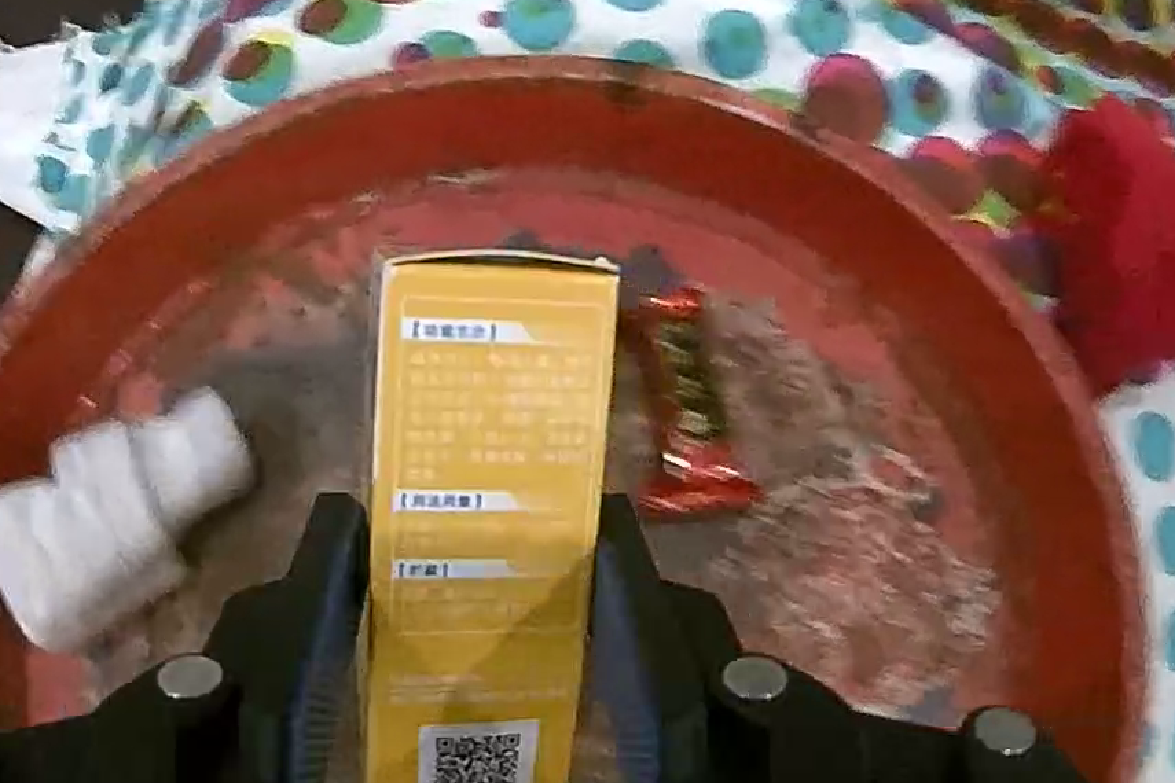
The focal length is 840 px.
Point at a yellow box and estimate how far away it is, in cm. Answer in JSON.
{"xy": [489, 484], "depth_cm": 10.7}
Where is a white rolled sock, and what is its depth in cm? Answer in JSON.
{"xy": [110, 536], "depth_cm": 17.6}
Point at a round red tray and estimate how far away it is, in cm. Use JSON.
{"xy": [1008, 304], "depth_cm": 19.2}
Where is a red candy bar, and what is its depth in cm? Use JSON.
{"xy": [687, 408], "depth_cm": 20.4}
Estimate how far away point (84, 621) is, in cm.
17.7
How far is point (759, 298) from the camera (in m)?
0.237
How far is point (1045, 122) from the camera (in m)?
0.252
